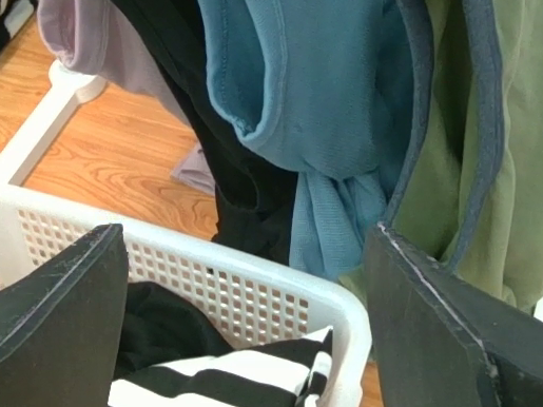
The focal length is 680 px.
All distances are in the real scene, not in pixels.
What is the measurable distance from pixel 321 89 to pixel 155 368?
0.743 ft

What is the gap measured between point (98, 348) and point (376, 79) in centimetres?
34.9

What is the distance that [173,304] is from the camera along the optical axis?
1.699 ft

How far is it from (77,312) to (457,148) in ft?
1.07

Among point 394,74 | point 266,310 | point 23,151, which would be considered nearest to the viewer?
point 394,74

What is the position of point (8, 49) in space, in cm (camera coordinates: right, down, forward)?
(-31.9, -18.8, 80.2)

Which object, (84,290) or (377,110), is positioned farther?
(377,110)

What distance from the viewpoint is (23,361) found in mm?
85

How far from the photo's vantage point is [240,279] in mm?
492

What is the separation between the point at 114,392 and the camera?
0.47 meters

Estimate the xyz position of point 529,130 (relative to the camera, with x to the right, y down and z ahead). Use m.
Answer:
(0.155, -0.045, 0.413)

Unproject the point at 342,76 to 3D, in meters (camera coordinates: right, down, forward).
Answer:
(0.042, -0.077, 0.410)

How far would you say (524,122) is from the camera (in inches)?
16.11

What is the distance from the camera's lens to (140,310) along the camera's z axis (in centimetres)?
52.4

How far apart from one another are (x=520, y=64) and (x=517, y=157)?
2.31 inches

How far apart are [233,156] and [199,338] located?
0.14 meters

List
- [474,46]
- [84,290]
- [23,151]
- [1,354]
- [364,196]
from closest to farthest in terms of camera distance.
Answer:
[1,354] → [84,290] → [474,46] → [364,196] → [23,151]

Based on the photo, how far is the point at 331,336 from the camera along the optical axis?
1.498ft

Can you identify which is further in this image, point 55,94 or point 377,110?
point 55,94

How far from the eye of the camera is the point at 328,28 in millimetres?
381

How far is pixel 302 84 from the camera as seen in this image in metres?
0.39

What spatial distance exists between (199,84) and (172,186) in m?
0.26
